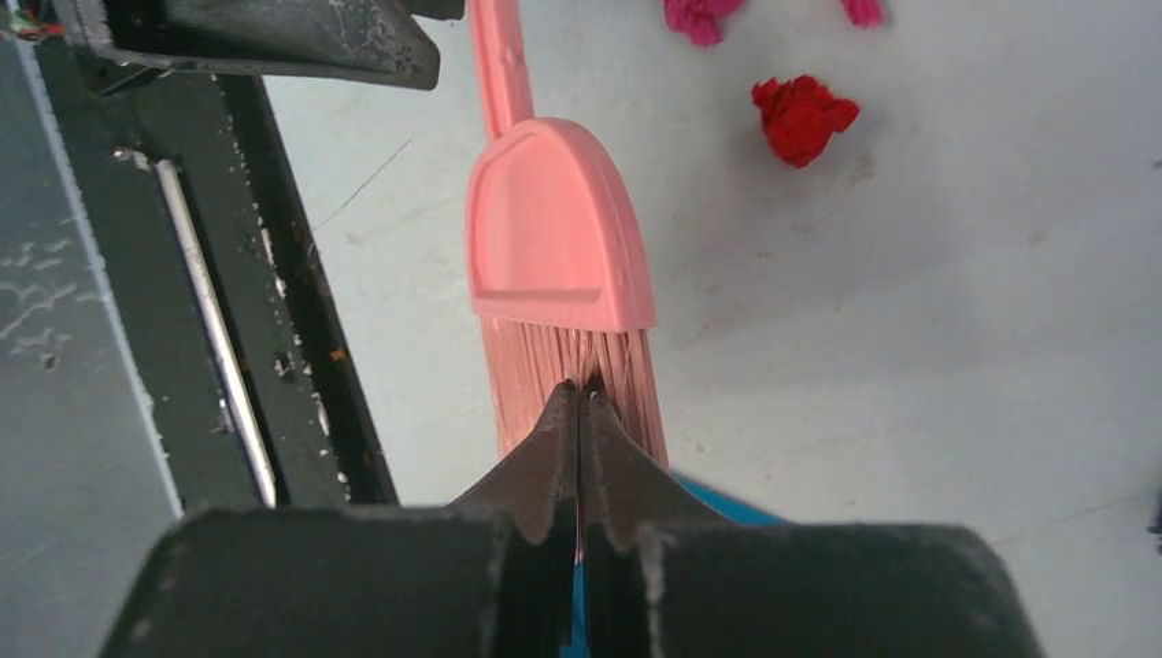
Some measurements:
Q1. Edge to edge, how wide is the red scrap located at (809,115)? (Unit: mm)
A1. Around 34 mm across.

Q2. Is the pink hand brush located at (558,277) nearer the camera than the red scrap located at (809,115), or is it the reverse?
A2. The pink hand brush, by the look of it.

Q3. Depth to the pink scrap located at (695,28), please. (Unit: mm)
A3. I'd say 250 mm.

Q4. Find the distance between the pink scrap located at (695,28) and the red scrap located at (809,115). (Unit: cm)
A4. That's roughly 6.7 cm.

